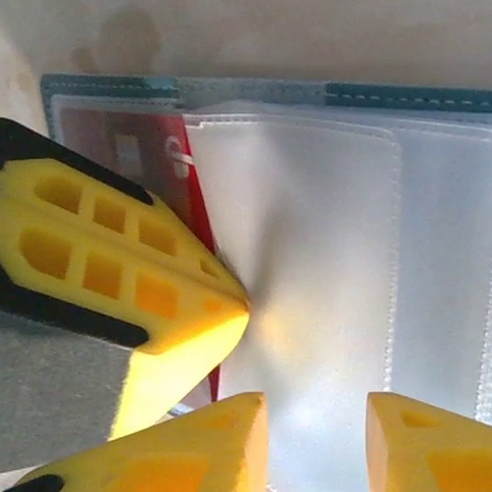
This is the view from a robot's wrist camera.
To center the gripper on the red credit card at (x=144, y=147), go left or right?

left

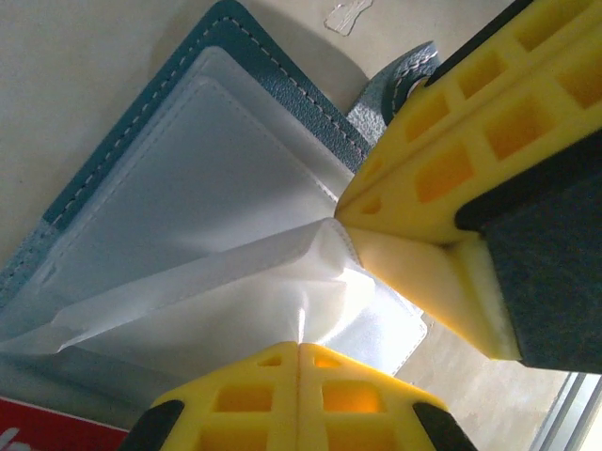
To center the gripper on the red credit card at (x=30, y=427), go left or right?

left

